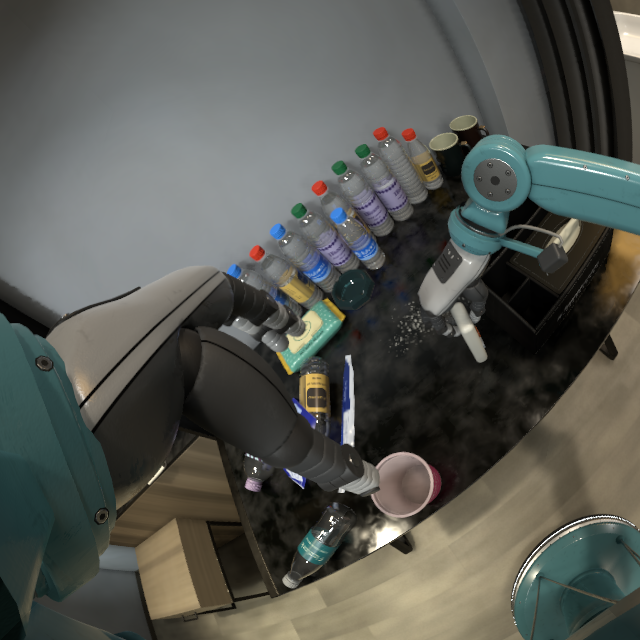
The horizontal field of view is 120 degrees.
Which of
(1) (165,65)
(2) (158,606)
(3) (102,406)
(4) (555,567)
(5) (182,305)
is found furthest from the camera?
(2) (158,606)

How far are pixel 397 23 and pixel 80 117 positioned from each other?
0.746m

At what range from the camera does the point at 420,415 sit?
505mm

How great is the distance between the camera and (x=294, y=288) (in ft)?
2.379

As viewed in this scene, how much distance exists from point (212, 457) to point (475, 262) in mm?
930

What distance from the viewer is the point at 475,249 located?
0.921 feet

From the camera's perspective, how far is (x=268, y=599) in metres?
1.130

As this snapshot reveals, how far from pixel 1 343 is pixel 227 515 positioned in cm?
153.9

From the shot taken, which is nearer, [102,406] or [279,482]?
[102,406]

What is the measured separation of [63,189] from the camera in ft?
1.417

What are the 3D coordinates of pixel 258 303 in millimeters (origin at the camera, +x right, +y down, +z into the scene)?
(-32, -9, 159)

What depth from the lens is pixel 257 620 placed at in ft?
3.540

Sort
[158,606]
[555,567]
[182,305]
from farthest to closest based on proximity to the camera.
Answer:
[158,606]
[555,567]
[182,305]

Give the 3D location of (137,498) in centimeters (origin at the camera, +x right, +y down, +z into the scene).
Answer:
(-67.7, 66.2, 86.1)

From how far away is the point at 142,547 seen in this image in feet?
3.523

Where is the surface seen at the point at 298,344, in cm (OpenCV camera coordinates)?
(-5.0, 5.7, 71.4)

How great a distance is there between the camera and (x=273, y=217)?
0.690 meters

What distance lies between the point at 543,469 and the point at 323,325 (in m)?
0.974

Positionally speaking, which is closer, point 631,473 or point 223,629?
point 631,473

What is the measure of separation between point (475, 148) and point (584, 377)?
115.3 cm

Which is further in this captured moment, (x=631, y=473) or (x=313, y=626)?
(x=313, y=626)

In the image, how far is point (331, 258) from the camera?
72.9cm

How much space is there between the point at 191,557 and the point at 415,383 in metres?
1.178
